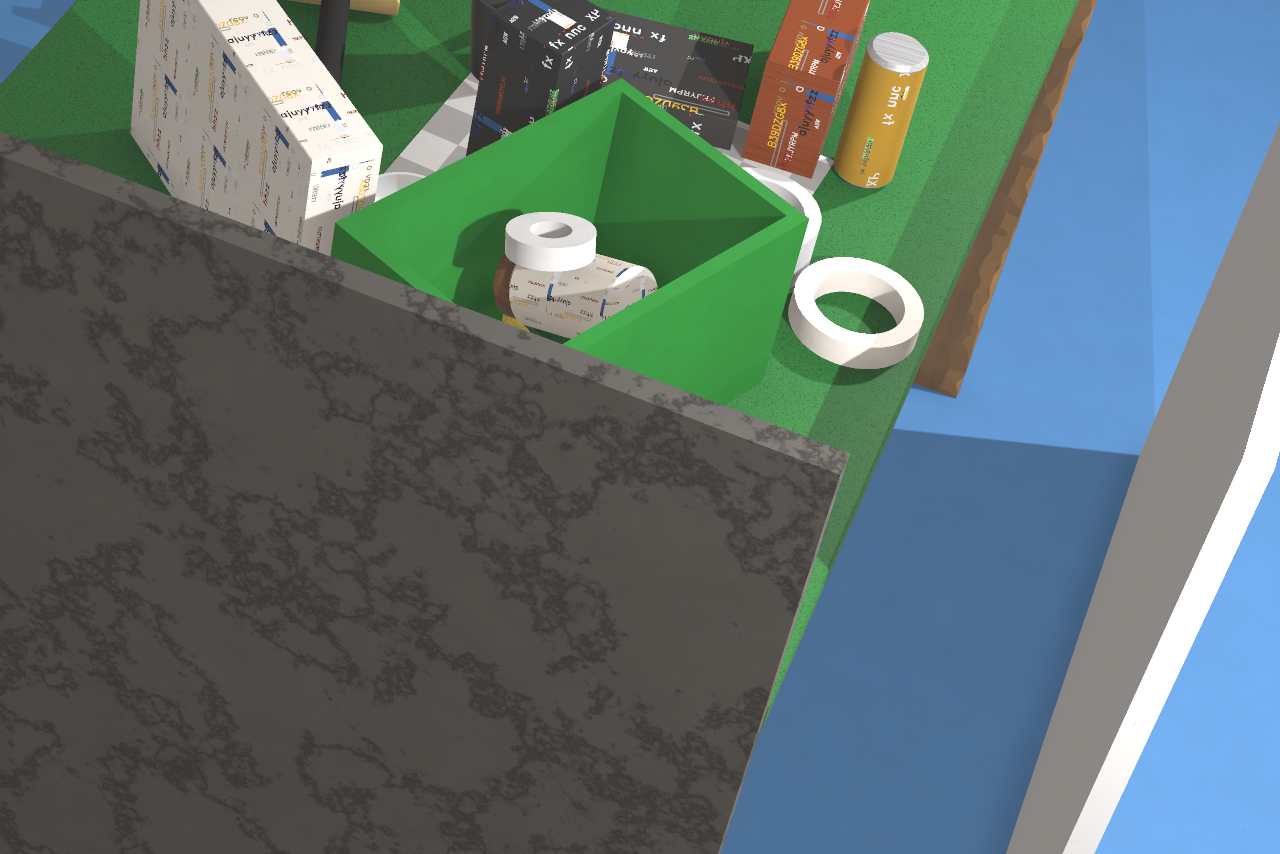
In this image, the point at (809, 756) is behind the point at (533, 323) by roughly 0.74 meters.
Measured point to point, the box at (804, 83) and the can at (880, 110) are 0.07 meters apart.
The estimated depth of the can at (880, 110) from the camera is 2.46 meters.
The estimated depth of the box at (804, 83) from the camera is 2.46 meters.
